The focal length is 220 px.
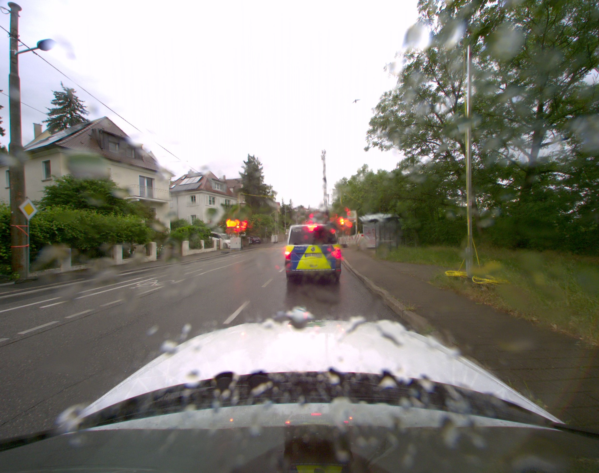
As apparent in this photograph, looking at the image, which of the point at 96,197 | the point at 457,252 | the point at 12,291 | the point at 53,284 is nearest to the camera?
the point at 12,291

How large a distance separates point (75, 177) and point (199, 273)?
12.0 m

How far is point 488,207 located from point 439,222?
15.4 ft

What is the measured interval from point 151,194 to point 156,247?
11.2m

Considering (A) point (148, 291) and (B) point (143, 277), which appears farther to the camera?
(B) point (143, 277)

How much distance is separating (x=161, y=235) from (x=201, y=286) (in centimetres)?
1780

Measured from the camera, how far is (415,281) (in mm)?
6535

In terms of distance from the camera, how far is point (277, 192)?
65.1m

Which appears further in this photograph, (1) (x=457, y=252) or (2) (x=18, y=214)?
(1) (x=457, y=252)

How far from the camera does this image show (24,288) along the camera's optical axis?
664cm

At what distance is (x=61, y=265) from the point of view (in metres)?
9.21

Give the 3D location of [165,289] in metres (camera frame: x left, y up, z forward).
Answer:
(4.07, -1.57, 6.59)

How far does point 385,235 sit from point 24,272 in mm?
18680

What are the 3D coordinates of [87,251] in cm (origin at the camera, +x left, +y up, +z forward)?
(1042, -80, 1081)

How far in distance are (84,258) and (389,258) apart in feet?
48.8

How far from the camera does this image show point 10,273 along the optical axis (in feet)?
25.2

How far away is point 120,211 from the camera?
594 inches

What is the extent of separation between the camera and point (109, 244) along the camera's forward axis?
1168cm

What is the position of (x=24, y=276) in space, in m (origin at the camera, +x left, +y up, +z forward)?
(9.70, -1.43, 7.80)

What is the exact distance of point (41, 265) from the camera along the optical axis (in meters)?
8.55

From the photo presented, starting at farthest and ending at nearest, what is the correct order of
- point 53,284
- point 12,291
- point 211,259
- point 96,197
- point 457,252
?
point 96,197
point 211,259
point 457,252
point 53,284
point 12,291

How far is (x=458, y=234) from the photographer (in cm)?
1440
